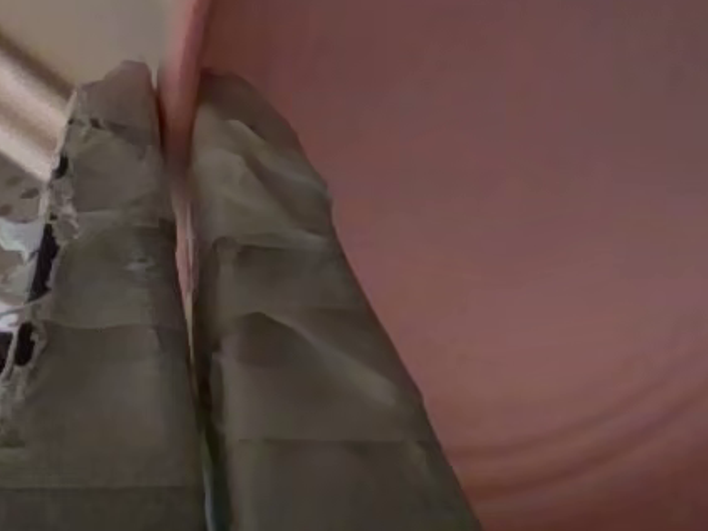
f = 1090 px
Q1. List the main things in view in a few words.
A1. two gripper fingers, pinkish dish-like object, pale background surface

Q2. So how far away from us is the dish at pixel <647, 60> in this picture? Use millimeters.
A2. roughly 205 mm

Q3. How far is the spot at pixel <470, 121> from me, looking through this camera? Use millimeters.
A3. roughly 188 mm

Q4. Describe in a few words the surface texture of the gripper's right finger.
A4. wrinkled, with overlapping layers

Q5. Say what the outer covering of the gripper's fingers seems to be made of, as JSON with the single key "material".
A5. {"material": "tape"}

